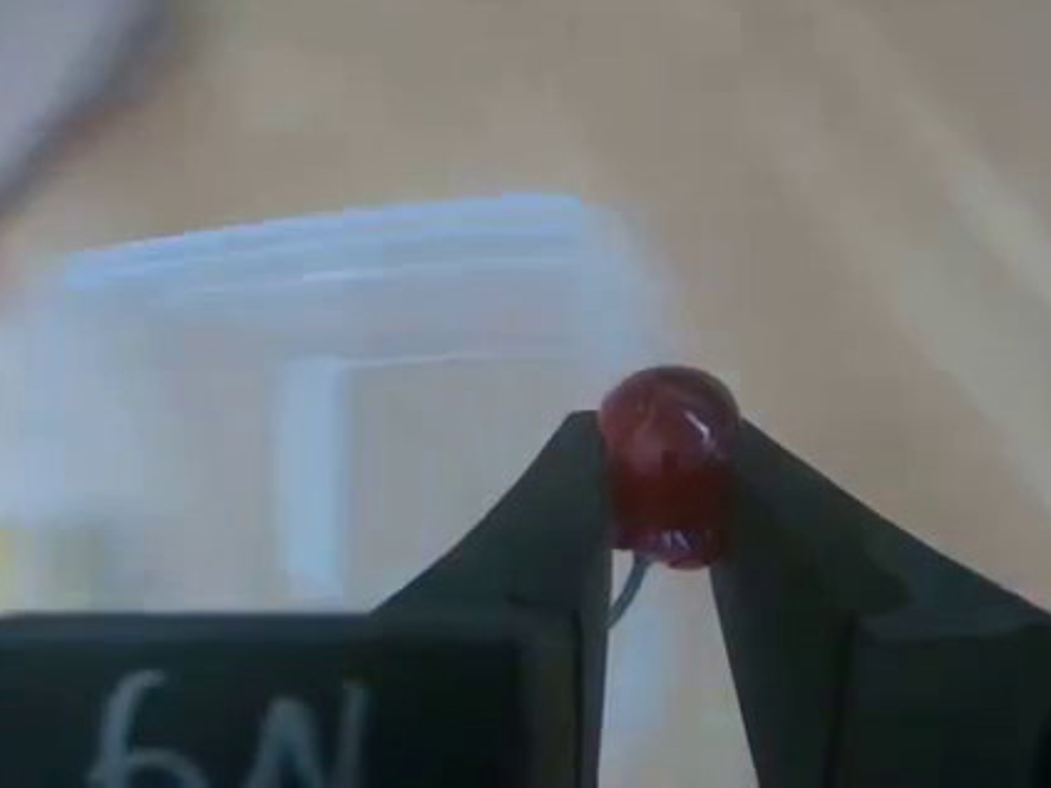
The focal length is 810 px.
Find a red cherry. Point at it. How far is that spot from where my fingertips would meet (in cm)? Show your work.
Where the fingertips would meet: pixel (662, 479), depth ~ 10.9 cm
Red cherry: pixel (667, 416), depth ~ 9.4 cm
Ahead = object depth - fingertip depth = 9.4 - 10.9 = -1.5 cm
Right of the fingertips ~ -0.1 cm
Down from the fingertips ~ -1.0 cm
Total distance = sqrt(ahead**2 + right**2 + down**2) = sqrt((-1.5)**2 + (-0.1)**2 + (-1.0)**2) = 1.8 cm
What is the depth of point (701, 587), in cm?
23.1
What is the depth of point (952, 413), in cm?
21.7
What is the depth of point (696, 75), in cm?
25.6
